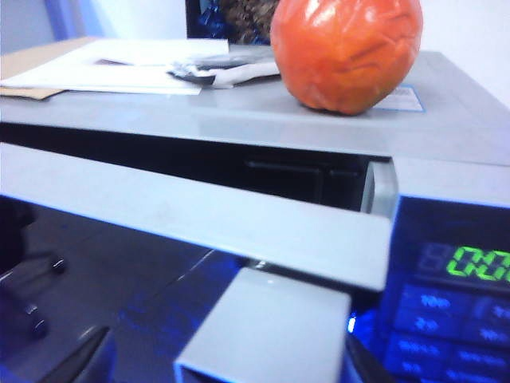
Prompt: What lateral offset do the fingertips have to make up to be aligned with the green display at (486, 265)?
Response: right 0.098 m

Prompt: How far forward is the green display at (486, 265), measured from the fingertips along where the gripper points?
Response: 0.048 m

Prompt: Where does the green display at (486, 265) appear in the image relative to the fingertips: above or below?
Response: above

